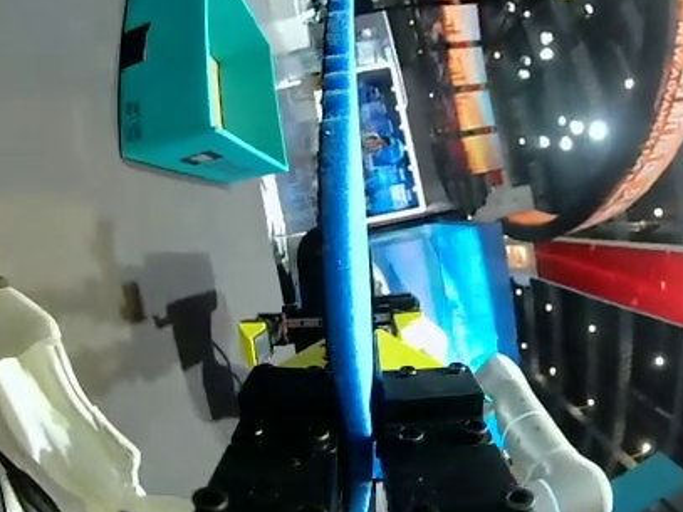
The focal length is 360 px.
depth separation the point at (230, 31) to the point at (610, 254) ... 354 cm
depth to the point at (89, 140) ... 32 cm
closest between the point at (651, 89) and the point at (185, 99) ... the point at (185, 99)
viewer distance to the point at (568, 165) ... 503 cm
